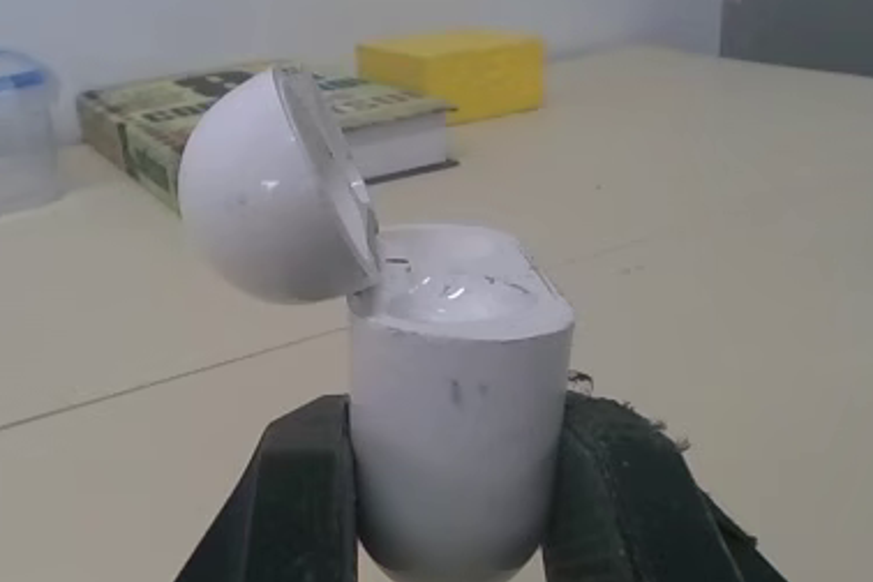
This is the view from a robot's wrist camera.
Guess how far the lid located at (271, 192) is from the lens. Measure in cm.
Answer:
7.4
Looking at the picture, what's the actual width of the lid located at (271, 192) in cm?
Answer:
1.6
